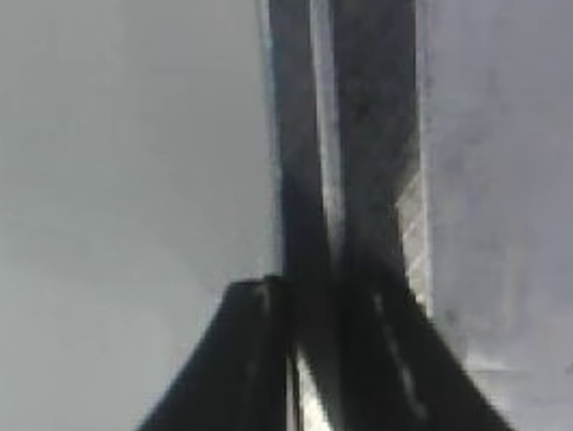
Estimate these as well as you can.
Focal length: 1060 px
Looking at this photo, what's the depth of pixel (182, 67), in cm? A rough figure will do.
12
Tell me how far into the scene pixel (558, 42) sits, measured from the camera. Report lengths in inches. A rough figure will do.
4
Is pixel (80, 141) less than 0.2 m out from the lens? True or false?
true
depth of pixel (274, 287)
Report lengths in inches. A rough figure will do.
5
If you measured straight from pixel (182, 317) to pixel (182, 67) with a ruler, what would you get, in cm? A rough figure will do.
3
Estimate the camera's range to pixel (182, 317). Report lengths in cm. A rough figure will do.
13
